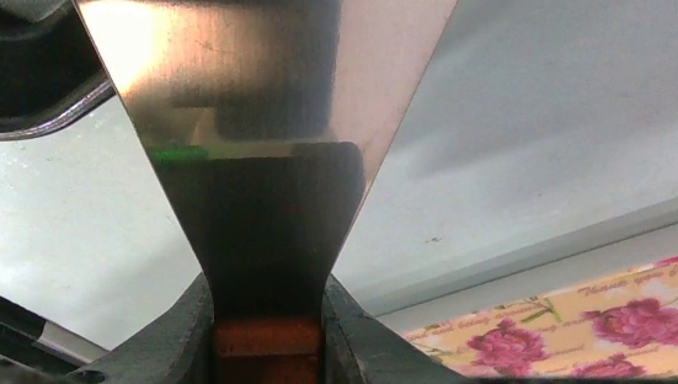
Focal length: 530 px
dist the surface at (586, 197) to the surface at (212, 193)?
Straight line: 12.8 centimetres.
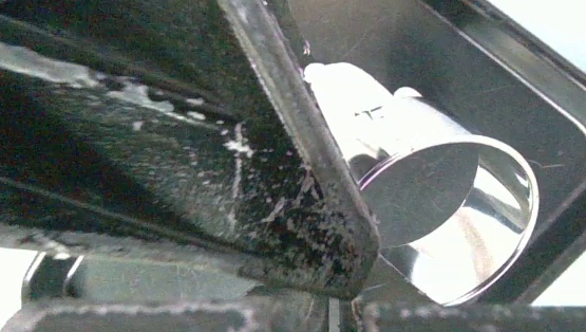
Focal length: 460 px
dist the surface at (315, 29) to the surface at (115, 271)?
Straight line: 21.6 centimetres.
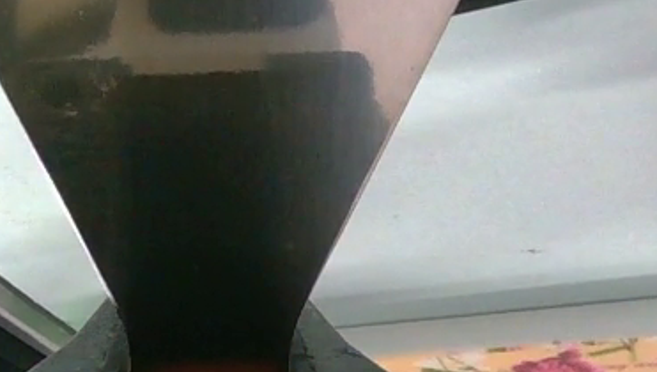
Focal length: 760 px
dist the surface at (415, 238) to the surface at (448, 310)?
Straight line: 4.2 centimetres.
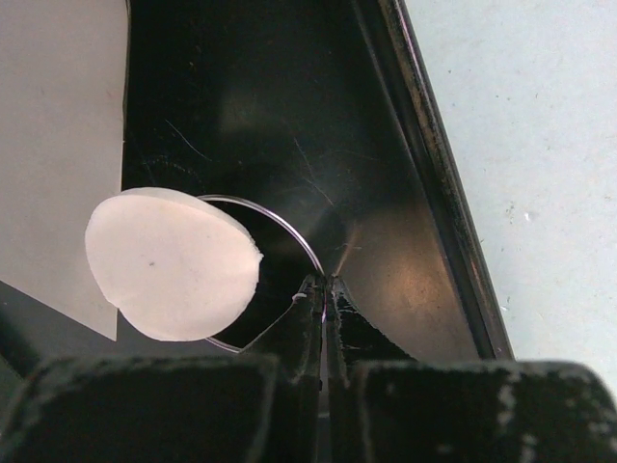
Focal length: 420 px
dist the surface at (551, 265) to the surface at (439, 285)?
Straight line: 4.3 centimetres.
